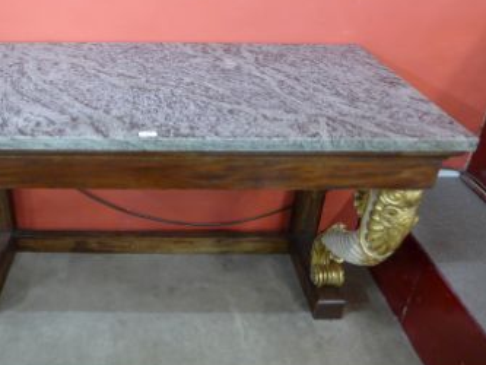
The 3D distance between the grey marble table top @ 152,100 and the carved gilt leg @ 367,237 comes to 0.72 meters.
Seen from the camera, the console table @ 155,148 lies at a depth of 1.63 meters.
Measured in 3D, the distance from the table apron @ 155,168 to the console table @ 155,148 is 0.10 meters.
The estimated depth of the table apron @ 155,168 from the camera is 1.71 meters.
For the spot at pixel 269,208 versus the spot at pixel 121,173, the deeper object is the spot at pixel 269,208.
